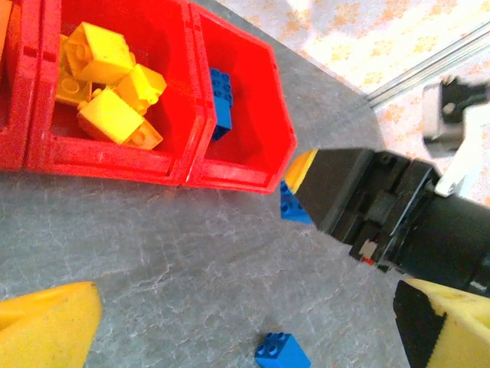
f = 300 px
To grab the red tray near [155, 27], do I steer left or right?
Answer: left
Along the tool's pointing axis, how far past the tip is the blue brick near [279, 352]? Report lengths in inches. Number only.
Answer: 5
The yellow brick near [97, 51] right of the gripper?
Answer: no
Determine the lateral and vertical displacement of the end effector required to align it with the blue brick near [279, 352] in the gripper's own frame. Report lengths in inches.
Answer: right by 1 and down by 8
